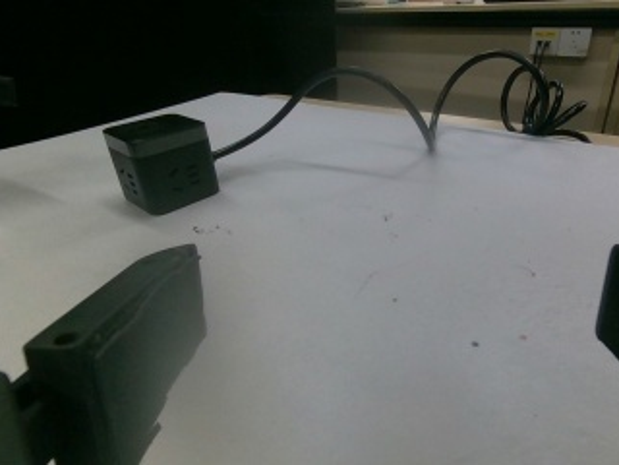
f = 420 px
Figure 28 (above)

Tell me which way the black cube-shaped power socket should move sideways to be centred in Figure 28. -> Right.
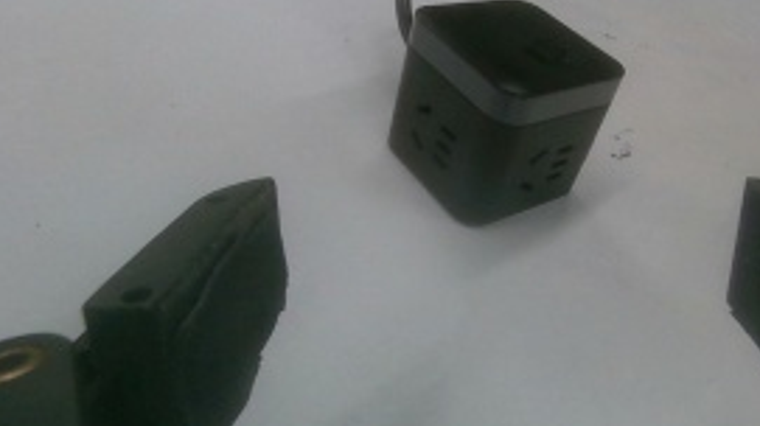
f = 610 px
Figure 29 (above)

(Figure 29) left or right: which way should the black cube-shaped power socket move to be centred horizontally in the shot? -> Left.
